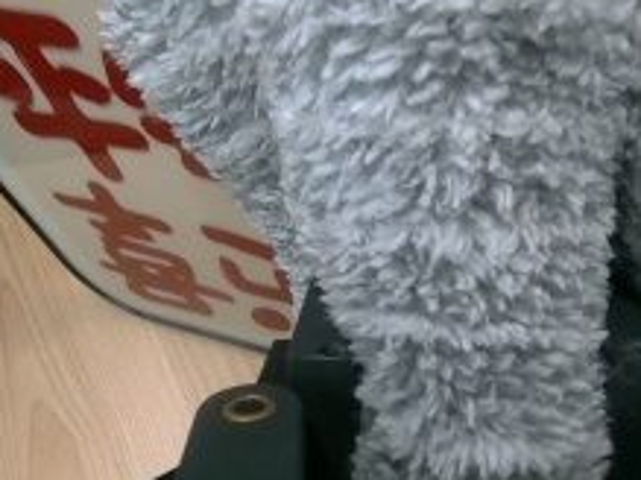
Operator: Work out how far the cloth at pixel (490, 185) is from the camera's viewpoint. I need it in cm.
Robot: 6.6 cm.
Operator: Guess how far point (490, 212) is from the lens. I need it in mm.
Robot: 66 mm.
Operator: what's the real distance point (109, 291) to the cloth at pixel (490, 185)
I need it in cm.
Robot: 19.3 cm.
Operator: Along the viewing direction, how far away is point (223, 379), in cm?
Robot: 22.6 cm.
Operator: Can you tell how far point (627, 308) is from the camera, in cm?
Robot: 8.0 cm.
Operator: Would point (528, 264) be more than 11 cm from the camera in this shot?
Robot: No.
